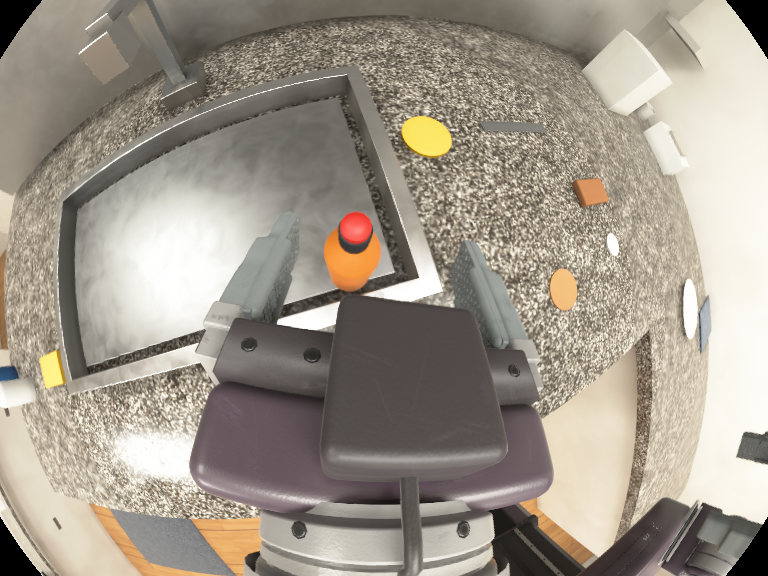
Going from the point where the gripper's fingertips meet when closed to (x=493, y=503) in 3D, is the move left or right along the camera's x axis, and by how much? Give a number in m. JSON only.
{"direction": "right", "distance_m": 0.029}

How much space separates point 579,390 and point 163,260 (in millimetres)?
899

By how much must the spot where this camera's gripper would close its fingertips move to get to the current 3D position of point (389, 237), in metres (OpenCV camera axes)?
(0.012, -0.059, 0.289)

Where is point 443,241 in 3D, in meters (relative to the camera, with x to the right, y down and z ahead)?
(0.104, -0.081, 0.459)

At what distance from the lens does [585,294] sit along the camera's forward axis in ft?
1.65

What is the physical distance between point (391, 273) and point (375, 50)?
585mm

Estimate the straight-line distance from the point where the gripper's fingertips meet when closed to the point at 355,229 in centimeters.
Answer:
4.6

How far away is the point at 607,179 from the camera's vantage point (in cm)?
57.2

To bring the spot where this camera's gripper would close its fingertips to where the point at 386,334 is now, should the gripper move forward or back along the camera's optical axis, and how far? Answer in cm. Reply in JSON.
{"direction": "back", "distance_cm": 10.6}

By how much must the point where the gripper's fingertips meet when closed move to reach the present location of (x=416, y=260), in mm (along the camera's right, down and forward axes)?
(49, -14, 229)

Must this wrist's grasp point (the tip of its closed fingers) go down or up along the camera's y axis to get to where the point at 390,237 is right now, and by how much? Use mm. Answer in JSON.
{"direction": "up", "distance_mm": 59}

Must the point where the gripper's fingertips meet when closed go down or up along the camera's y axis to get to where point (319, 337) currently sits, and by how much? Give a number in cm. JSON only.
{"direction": "down", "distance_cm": 3.9}

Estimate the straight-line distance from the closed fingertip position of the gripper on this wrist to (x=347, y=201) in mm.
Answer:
299

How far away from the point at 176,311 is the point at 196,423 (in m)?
0.20

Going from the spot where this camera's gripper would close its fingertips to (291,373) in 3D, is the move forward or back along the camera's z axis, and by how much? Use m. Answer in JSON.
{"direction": "back", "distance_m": 0.094}

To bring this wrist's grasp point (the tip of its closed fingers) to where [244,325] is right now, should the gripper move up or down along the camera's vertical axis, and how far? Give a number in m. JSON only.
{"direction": "down", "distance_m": 0.036}

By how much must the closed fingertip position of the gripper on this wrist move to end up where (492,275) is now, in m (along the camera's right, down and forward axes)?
(0.058, 0.019, -0.027)

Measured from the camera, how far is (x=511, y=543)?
40.5 cm

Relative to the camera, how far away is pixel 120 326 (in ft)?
1.10

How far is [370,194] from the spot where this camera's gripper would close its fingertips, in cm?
30.7
